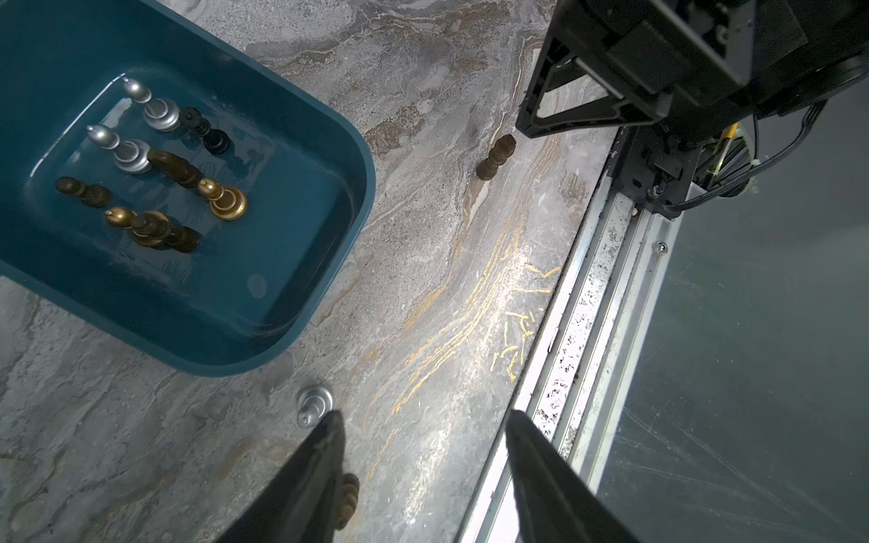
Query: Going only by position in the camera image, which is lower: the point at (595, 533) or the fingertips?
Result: the point at (595, 533)
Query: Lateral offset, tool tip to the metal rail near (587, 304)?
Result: 140 millimetres right
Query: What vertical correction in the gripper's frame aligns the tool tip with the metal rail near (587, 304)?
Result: 68 millimetres down
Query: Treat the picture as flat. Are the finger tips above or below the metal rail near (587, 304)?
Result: below
